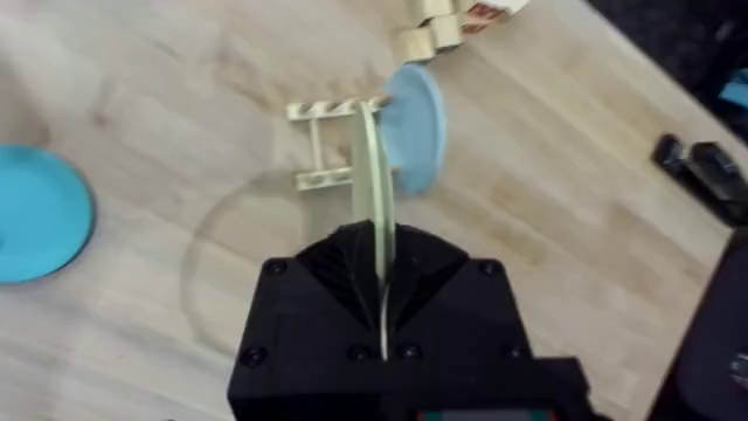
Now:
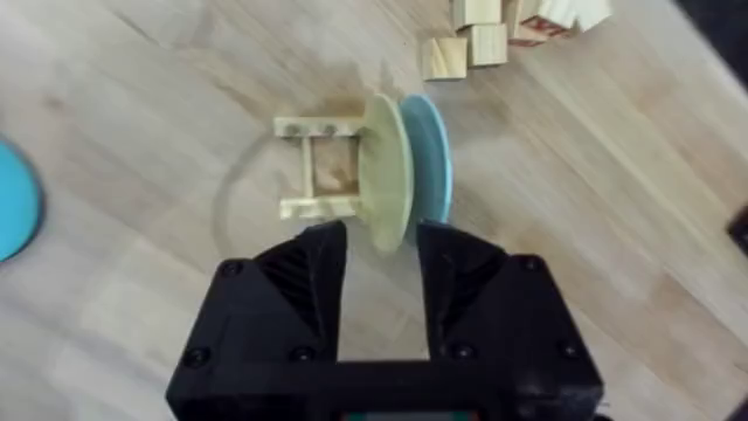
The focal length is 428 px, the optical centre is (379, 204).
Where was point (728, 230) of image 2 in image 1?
[653, 159]
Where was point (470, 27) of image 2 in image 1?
[431, 19]
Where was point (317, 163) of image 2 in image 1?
[324, 141]
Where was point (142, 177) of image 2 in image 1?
[179, 174]
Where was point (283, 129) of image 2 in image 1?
[296, 112]
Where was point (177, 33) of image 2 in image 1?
[197, 50]
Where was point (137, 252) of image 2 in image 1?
[181, 241]
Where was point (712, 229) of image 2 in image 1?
[640, 159]
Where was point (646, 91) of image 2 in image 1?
[568, 57]
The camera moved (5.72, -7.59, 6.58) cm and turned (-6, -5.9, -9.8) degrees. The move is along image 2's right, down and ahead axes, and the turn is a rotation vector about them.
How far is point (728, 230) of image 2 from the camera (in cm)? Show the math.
In image 1: (653, 159)
Lens distortion: small
Without the rotation = (653, 159) rotated by (6, 5.9, 9.8) degrees = (731, 164)
Parallax in y = 164 - 230 = -66 px
Pixels from centre = 164 - 204 = -40 px
Depth = (focal length × move down - pixels from centre × move ahead) / parallax = (428 × (-7.59) - (-40) × 6.58) / (-66) = (-3248.52 - (-263.2)) / (-66) = -2985.32 / (-66) = 45.2 cm
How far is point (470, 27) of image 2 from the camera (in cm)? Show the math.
In image 1: (431, 19)
Lens distortion: small
Without the rotation = (431, 19) rotated by (6, 5.9, 9.8) degrees = (518, -25)
Parallax in y = -25 - 27 = -52 px
Pixels from centre = -25 - 204 = -229 px
Depth = (focal length × move down - pixels from centre × move ahead) / parallax = (428 × (-7.59) - (-229) × 6.58) / (-52) = (-3248.52 - (-1506.82)) / (-52) = -1741.7 / (-52) = 33.5 cm
